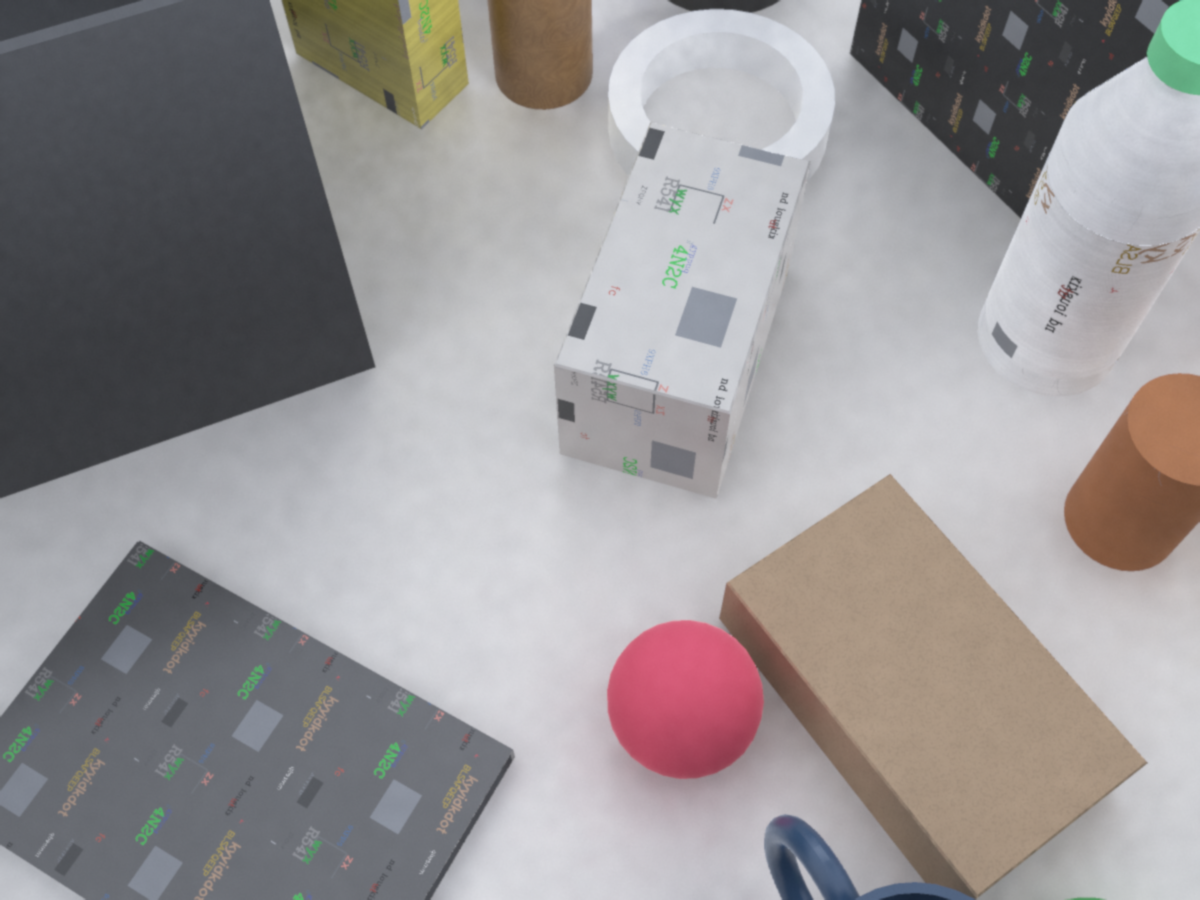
How far back from the lens is the ball at 685,699?
a: 331 mm
b: 235 mm
c: 467 mm
d: 167 mm

c

Give me the direct distance from the ball at 685,699 to the spot at pixel 799,168.
a: 117 mm
b: 223 mm

b

how far away is the box at 925,690 from the camera in this shot
a: 275 mm
b: 485 mm

b

Camera distance of the spot at pixel 688,367?
a: 954 mm
b: 508 mm

b

